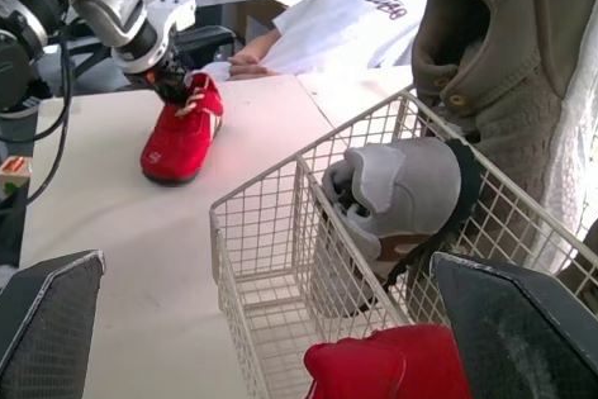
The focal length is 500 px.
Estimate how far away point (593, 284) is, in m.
0.207
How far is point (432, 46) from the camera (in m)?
0.288
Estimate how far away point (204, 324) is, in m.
0.419
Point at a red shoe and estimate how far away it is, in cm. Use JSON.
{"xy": [178, 146], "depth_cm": 55.1}
